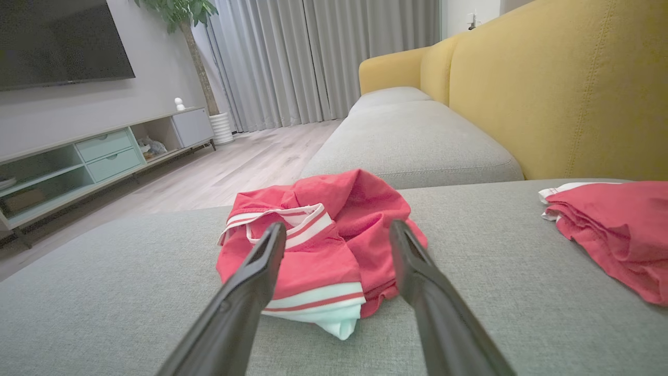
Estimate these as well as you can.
The depth of the spot at pixel x=250, y=29 is 332 centimeters.
The distance between the lens and the garment located at x=318, y=246 is 22 centimeters.
Looking through the camera, the spot at pixel x=199, y=26 is about 328 centimeters away.
The distance from the camera to the spot at pixel x=329, y=331 comes out to 19 centimeters.
